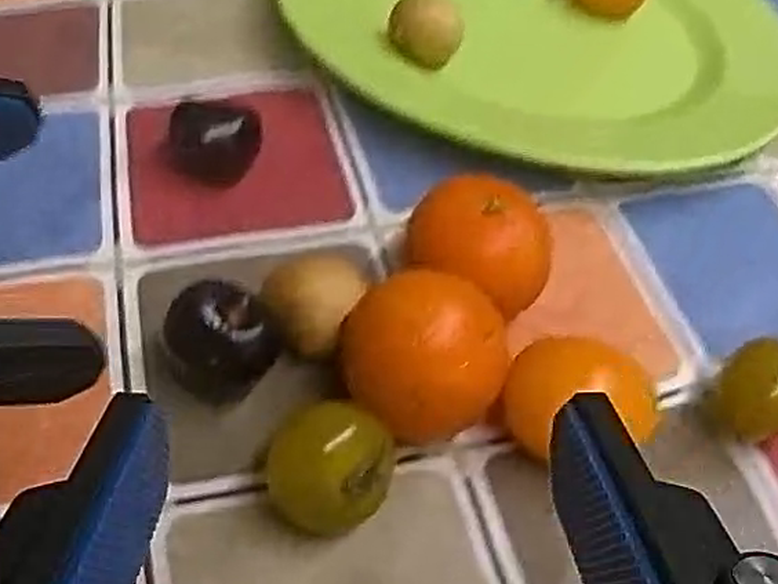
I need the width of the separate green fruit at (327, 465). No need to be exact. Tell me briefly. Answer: Probably around 3 centimetres.
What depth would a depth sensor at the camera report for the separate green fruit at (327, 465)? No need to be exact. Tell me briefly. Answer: It's roughly 17 centimetres from the lens.
